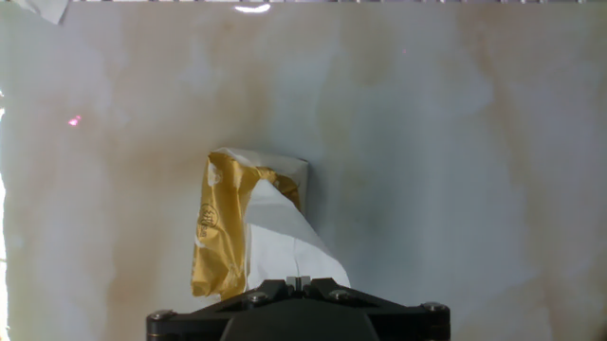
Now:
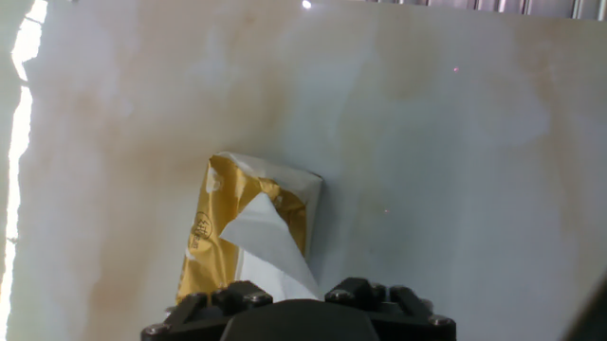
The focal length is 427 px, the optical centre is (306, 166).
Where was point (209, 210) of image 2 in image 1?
[213, 201]
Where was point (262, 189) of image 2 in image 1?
[260, 177]
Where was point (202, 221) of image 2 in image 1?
[208, 211]
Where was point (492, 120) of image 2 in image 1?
[444, 95]
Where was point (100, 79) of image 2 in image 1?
[92, 93]
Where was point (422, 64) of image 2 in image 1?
[382, 53]
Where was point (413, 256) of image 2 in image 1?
[392, 218]
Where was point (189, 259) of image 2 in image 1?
[199, 246]
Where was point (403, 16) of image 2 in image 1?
[361, 13]
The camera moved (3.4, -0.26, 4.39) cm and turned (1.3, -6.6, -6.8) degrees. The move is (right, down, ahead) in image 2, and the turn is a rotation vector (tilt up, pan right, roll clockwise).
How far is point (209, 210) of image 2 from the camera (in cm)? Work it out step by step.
Match in image 1: (213, 201)
Lens distortion: small
With the camera's turn undone = (213, 201) rotated by (-1.3, 6.6, 6.8) degrees = (259, 202)
Parallax in x = 259 - 209 = 50 px
Pixels from centre = 259 - 306 = -47 px
Depth = (focal length * move right - pixels from centre * move ahead) / parallax = (427 * 3.4 - (-47) * 4.39) / 50 = (1451.8 - (-206.33)) / 50 = 1658.13 / 50 = 33.2 cm
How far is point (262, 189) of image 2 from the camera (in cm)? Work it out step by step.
Match in image 1: (260, 177)
Lens distortion: small
With the camera's turn undone = (260, 177) rotated by (-1.3, 6.6, 6.8) degrees = (308, 184)
Parallax in x = 308 - 262 = 46 px
Pixels from centre = 308 - 306 = 2 px
Depth = (focal length * move right - pixels from centre * move ahead) / parallax = (427 * 3.4 - 2 * 4.39) / 46 = (1451.8 - 8.78) / 46 = 1443.02 / 46 = 31.4 cm
